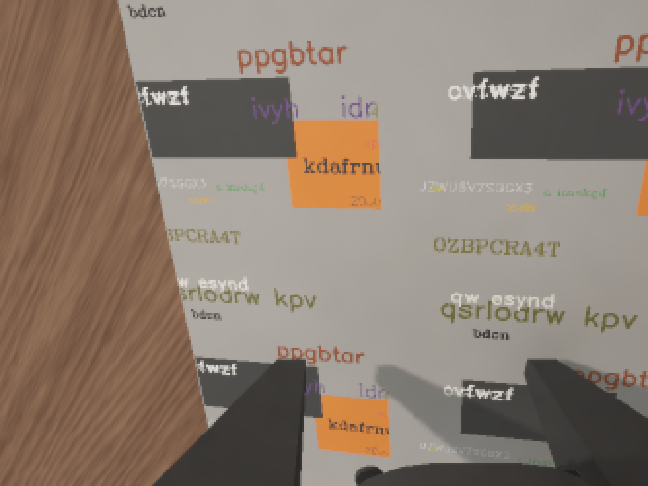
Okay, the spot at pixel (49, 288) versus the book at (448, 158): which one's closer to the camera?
the book at (448, 158)
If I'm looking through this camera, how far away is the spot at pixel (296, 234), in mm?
approximately 174 millimetres
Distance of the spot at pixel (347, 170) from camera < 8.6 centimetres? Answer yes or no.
no
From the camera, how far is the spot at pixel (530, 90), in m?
approximately 0.143 metres
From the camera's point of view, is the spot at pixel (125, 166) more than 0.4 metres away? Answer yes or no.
no
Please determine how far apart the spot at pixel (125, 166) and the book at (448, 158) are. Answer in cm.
approximately 10.1 centimetres
